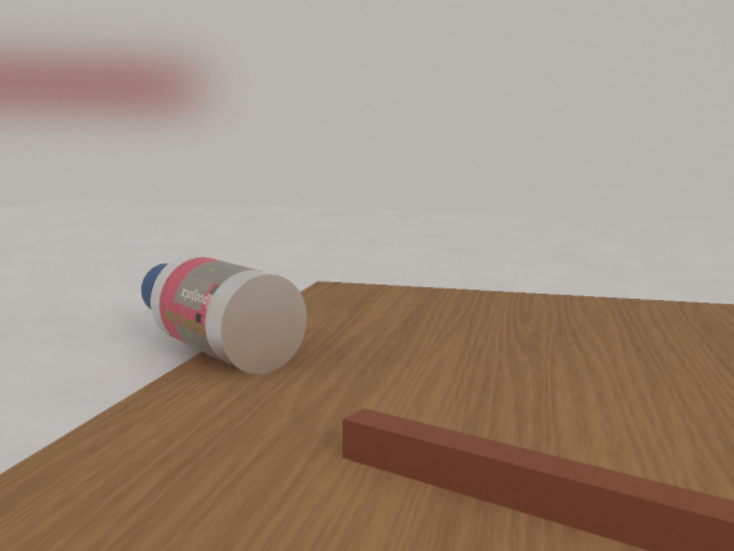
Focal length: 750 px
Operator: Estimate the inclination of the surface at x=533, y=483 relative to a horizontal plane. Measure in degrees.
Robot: Roughly 90°
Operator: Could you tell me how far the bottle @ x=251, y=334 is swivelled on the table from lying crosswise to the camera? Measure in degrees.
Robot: Roughly 50°
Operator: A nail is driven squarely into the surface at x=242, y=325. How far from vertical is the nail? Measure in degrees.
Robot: Roughly 90°
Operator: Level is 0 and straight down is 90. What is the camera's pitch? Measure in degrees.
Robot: Roughly 10°
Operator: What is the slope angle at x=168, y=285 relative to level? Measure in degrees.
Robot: Roughly 61°
